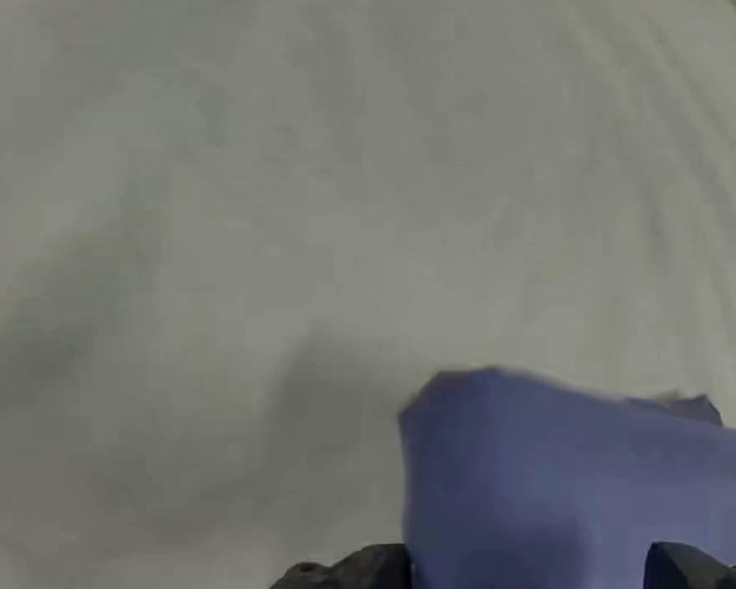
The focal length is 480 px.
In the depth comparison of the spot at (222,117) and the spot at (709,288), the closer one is the spot at (222,117).
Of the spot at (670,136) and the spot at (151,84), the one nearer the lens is the spot at (151,84).
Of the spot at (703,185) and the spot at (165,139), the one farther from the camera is the spot at (703,185).
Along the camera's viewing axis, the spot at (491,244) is 0.229 m out.
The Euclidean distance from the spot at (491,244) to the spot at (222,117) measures 0.145 m.
